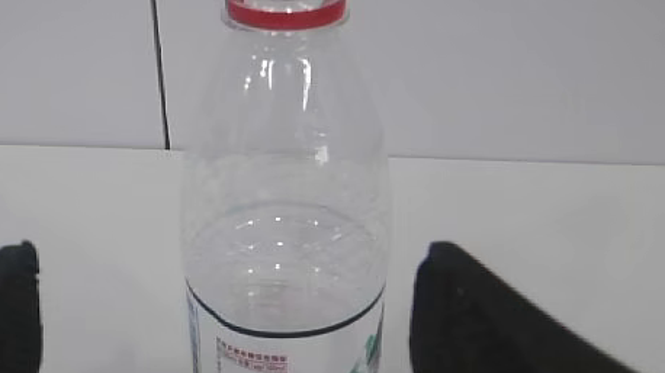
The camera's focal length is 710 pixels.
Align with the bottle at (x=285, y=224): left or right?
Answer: right
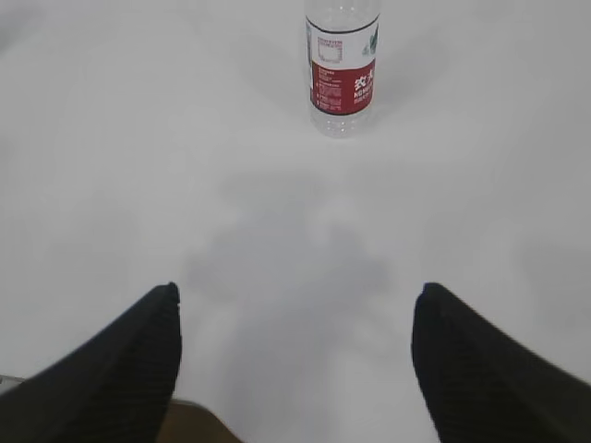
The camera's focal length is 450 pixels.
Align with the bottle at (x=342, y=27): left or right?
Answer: right
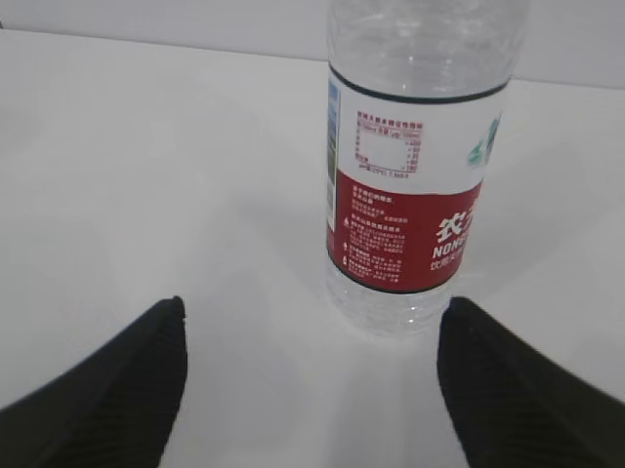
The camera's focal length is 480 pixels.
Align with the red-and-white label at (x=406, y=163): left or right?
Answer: right
